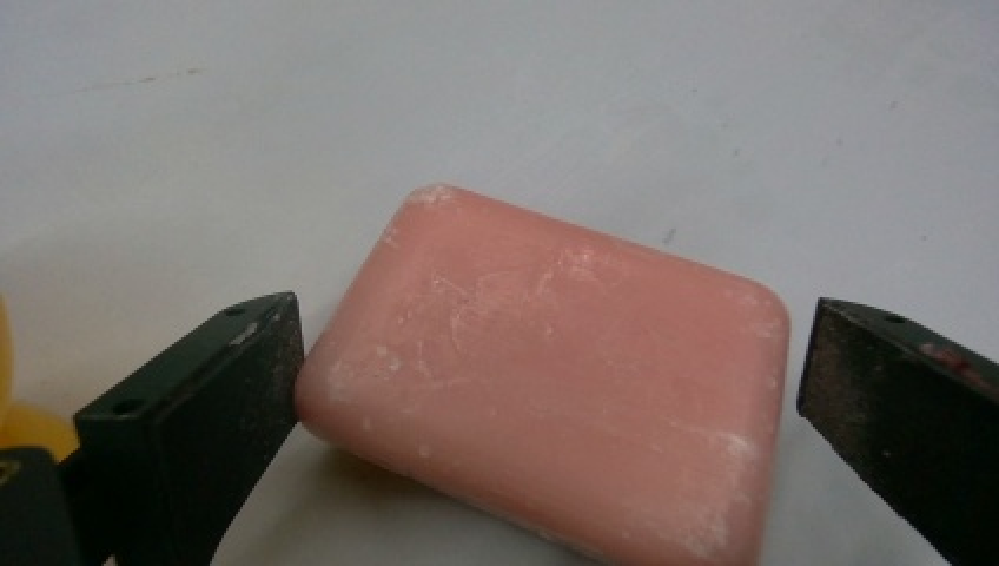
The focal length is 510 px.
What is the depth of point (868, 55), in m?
0.16
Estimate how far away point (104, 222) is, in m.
0.13
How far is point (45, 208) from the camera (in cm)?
13.3
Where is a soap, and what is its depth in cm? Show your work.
Position in the image: (543, 369)
Edges: (336, 312), (775, 450)
Size in pixels = sqrt((775 - 336)**2 + (450 - 312)**2) = 460 px
Real size ~ 7.4 cm
Distance = focal length * real size / size in pixels = 510 * 7.4 / 460 = 8.2 cm
